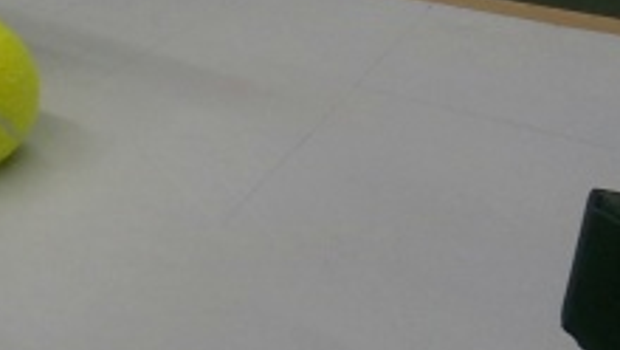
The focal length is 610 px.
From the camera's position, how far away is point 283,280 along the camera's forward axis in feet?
0.669

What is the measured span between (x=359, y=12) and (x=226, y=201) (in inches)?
8.93

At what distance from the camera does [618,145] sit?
299 mm

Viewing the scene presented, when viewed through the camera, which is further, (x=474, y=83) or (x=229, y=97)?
(x=474, y=83)

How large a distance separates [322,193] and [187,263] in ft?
0.218

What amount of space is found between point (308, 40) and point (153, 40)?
0.305 feet

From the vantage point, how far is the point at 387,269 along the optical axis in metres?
0.214

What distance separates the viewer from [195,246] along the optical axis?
0.698ft

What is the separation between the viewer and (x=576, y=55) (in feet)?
1.251

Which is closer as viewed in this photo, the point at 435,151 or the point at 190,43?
the point at 435,151

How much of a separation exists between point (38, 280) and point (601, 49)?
34.5 centimetres

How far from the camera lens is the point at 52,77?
1.021 ft

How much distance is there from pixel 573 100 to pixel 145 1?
271 mm

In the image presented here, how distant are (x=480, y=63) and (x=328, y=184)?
0.155 metres

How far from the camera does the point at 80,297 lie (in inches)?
7.34

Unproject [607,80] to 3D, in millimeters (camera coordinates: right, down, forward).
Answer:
(157, -50, 357)

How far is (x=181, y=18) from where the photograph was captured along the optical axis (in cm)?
39.2

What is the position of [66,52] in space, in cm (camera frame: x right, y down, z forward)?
(-14.0, -7.1, 33.7)

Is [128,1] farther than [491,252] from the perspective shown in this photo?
Yes

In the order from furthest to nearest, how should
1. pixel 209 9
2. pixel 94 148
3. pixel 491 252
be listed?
1. pixel 209 9
2. pixel 94 148
3. pixel 491 252

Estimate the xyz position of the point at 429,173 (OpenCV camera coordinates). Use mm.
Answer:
(49, 0, 266)

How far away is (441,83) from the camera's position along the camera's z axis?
13.32 inches

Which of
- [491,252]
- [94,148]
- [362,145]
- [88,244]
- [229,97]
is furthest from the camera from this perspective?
[229,97]
